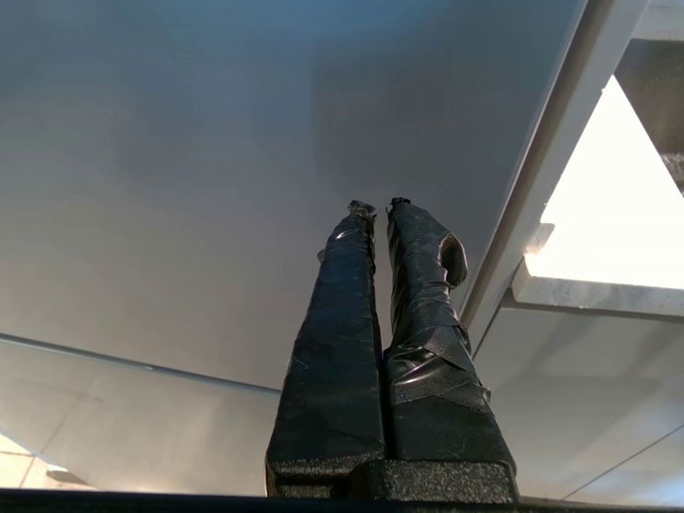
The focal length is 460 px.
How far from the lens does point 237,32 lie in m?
0.160

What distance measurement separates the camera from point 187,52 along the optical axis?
16.8 centimetres

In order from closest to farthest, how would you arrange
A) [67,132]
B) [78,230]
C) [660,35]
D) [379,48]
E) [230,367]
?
[379,48] → [67,132] → [78,230] → [230,367] → [660,35]

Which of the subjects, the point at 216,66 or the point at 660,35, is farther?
the point at 660,35

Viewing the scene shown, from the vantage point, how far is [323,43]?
0.158 metres

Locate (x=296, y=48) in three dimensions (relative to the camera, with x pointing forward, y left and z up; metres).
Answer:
(0.161, 0.016, 0.072)

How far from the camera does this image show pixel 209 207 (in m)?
0.229

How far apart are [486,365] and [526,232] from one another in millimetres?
223

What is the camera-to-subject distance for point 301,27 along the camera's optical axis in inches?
6.21

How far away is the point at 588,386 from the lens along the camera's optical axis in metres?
0.575

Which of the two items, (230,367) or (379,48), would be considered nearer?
(379,48)

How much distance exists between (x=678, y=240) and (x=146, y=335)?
47.0cm

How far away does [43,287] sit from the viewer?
326 millimetres

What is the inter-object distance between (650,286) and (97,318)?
0.451m

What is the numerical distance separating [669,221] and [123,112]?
473 mm

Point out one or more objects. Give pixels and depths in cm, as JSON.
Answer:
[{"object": "cabinet panel", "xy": [153, 179], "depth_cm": 22.1}]

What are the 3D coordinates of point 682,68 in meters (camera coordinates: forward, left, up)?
(0.745, -0.532, 0.294)

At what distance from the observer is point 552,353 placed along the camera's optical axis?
1.709 feet
